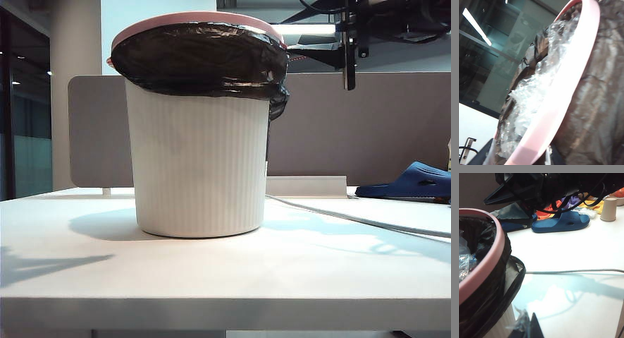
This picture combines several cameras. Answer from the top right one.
Using the camera on the wrist, should the hand be nudged up or down to point right at the black garbage bag at (604, 99)? Up.
To get my fingers lined up with the black garbage bag at (604, 99), which way and how far do I move sideways? 0.055 m right.
Measured only along the gripper's pointing direction, how far away from the fingertips is the black garbage bag at (604, 99)? 0.022 m.
